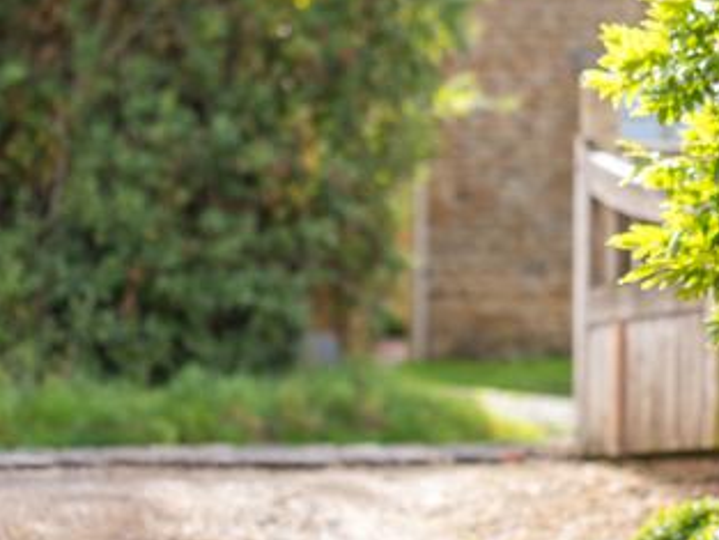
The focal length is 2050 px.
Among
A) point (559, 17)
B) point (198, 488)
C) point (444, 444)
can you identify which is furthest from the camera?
point (559, 17)

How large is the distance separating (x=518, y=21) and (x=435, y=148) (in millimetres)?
5280

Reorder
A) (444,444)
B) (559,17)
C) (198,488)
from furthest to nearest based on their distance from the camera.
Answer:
1. (559,17)
2. (444,444)
3. (198,488)

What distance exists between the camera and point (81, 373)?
1306 cm

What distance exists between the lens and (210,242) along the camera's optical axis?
13.6 metres

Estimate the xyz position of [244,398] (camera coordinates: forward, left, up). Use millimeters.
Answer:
(12691, 706, -793)

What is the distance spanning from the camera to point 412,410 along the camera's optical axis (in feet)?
43.4

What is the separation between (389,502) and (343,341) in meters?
4.58

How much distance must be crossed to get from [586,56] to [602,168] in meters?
8.96

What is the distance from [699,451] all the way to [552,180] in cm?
902

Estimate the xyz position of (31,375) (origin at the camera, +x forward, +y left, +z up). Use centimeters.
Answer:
(1278, 202, -65)

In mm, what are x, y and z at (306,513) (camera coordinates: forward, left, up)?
(10097, 260, -1198)

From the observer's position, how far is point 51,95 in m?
13.3

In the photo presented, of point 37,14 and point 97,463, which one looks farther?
point 37,14

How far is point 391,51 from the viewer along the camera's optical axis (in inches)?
554

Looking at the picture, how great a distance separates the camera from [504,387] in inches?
684

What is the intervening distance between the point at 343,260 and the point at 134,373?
5.80 ft

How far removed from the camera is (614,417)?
11020 millimetres

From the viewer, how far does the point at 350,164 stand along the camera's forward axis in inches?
545

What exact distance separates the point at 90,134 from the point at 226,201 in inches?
40.9

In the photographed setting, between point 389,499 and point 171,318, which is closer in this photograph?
point 389,499

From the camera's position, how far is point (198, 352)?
13.6 metres

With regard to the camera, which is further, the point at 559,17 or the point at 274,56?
the point at 559,17
